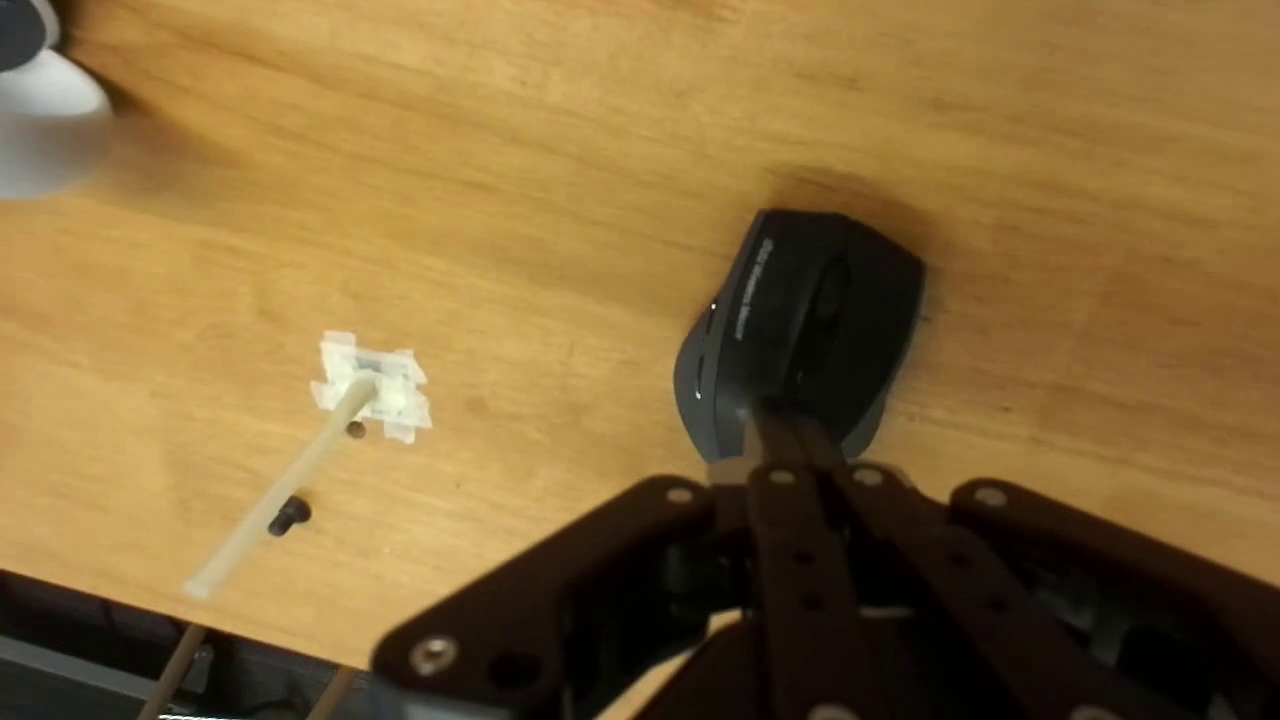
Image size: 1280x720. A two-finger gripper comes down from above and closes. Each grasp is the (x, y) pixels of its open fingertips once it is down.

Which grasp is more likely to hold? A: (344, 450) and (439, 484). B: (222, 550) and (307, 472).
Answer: B

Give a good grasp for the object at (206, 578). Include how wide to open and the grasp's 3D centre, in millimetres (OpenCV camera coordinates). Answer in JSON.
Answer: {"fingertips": [[220, 489], [309, 517]], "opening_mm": 29, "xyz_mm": [-117, 44, 228]}

